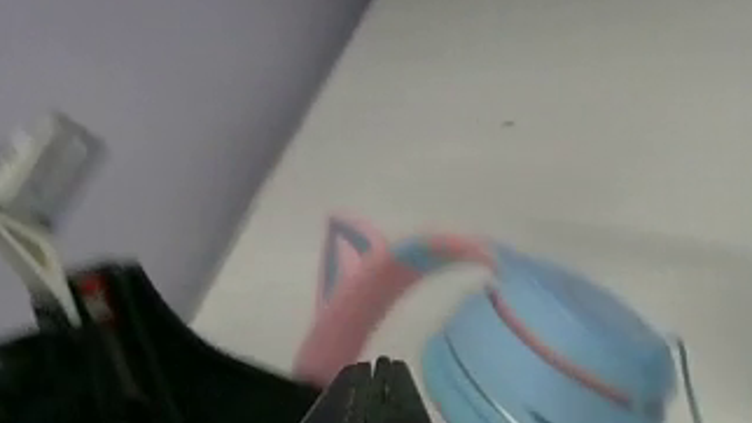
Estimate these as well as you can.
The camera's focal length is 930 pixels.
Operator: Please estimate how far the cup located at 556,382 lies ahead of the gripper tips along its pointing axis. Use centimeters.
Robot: 6.6 centimeters from the fingertips.
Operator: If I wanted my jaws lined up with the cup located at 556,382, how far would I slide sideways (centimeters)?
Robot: Best guess: 4.9 centimeters right.
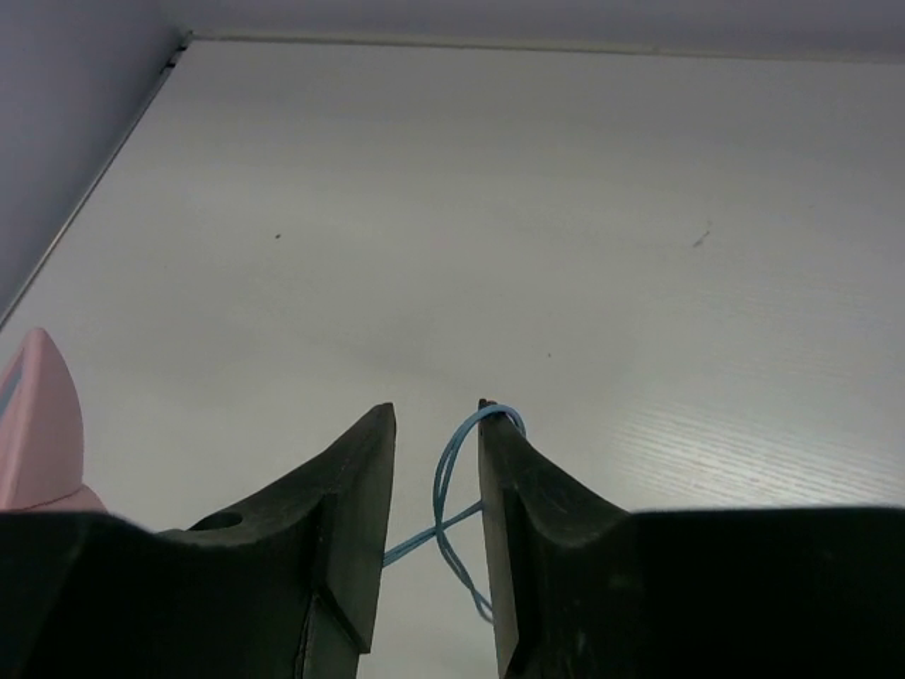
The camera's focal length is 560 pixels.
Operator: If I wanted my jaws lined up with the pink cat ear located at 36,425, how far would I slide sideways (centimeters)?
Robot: Best guess: 10.7 centimeters left.
